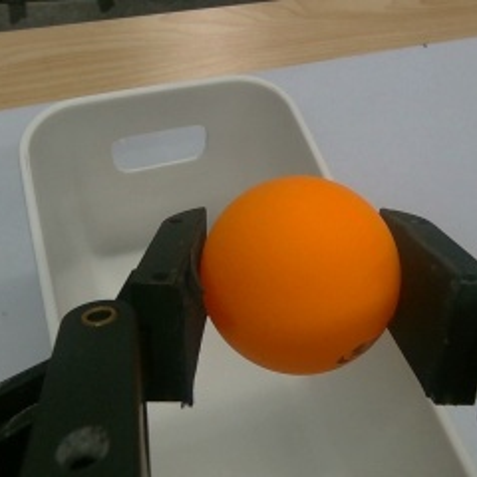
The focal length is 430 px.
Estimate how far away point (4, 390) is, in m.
0.067
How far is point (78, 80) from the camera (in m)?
0.314
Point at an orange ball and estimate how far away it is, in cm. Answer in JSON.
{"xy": [299, 255], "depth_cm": 8.3}
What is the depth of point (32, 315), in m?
0.219
